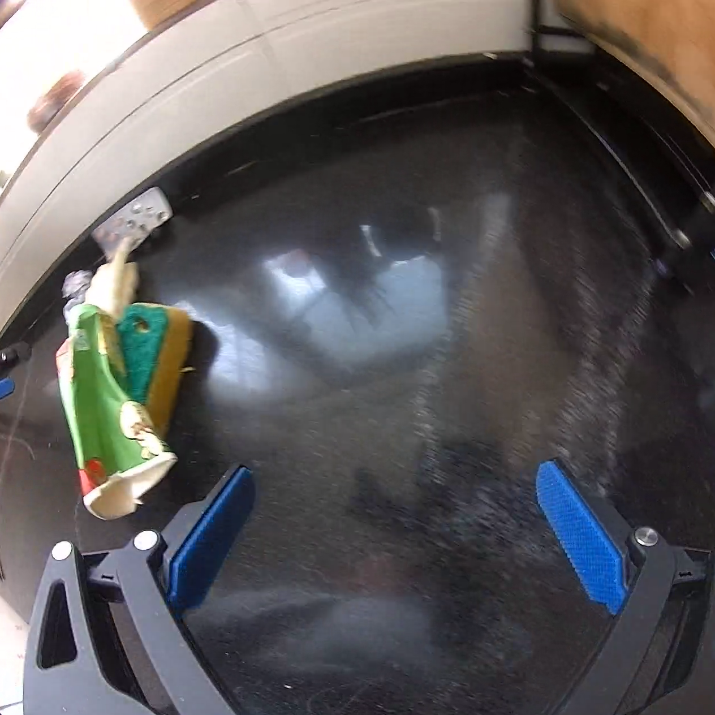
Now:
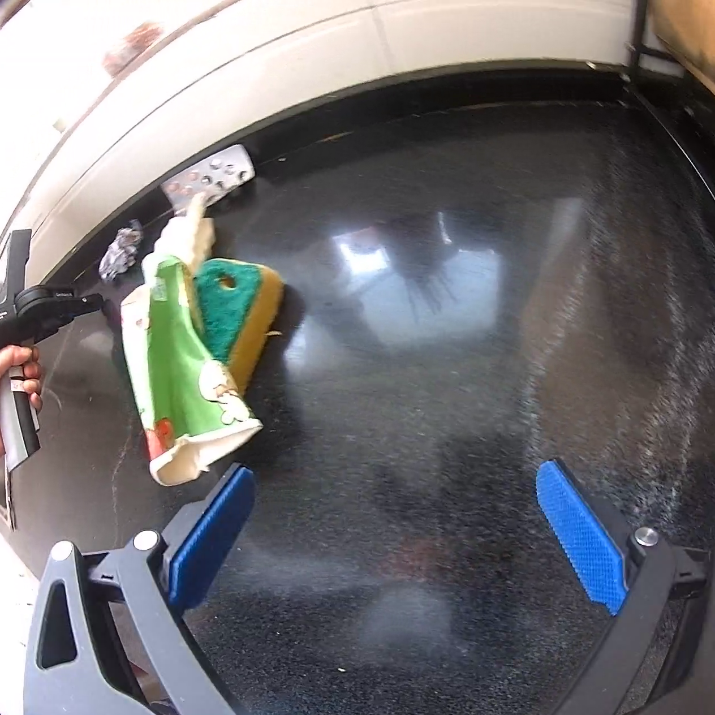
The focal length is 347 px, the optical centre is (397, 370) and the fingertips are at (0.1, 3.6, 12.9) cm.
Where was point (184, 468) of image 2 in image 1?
[119, 502]
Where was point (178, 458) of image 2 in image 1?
[112, 493]
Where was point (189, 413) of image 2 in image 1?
[116, 451]
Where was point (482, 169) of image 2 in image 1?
[391, 178]
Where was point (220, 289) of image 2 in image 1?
[137, 333]
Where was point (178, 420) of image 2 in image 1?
[108, 458]
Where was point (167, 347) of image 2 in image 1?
[92, 393]
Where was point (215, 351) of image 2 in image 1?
[134, 392]
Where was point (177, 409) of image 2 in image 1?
[107, 448]
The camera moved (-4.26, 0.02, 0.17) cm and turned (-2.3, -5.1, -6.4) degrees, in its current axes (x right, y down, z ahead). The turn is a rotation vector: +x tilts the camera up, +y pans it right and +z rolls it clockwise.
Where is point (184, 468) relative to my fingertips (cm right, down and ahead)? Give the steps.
In image 1: (119, 502)
Lens distortion: too large to triangulate
Estimated depth ≈ 16.5 cm
Right of the camera ≈ -12.2 cm
Down from the camera ≈ 5.6 cm
From the fingertips = (right, down, depth) - fingertips = (-12.2, 5.6, 16.5) - (0.1, 3.6, 12.9) = (-12.3, 2.0, 3.6) cm
Between the fingers? no
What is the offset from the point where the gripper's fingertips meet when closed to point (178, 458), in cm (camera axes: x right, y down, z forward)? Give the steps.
In image 1: (112, 493)
Lens distortion: too large to triangulate
Estimated depth ≈ 15.9 cm
Right of the camera ≈ -12.1 cm
Down from the camera ≈ 4.8 cm
From the fingertips = (right, down, depth) - fingertips = (-12.1, 4.8, 15.9) - (0.1, 3.6, 12.9) = (-12.2, 1.2, 3.0) cm
Between the fingers? no
